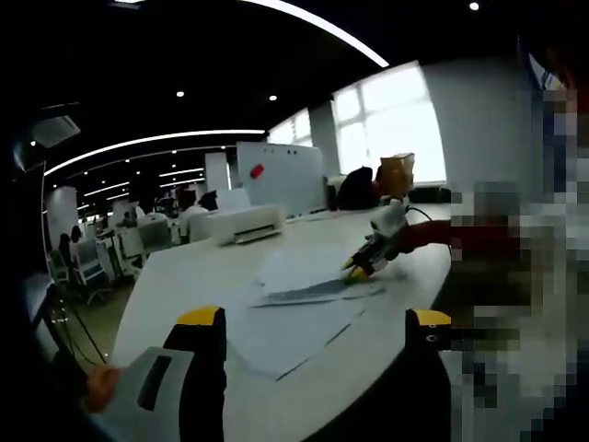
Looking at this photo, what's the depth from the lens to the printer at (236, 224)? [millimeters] Depth: 925 millimeters.
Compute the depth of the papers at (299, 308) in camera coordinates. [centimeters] Around 33.7 centimeters.
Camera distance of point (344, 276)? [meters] 0.446 meters, roughly.
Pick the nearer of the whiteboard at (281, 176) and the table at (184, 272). Should be the table.
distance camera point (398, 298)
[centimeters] Looks like 32.0 centimeters.
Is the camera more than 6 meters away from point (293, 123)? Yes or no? No.
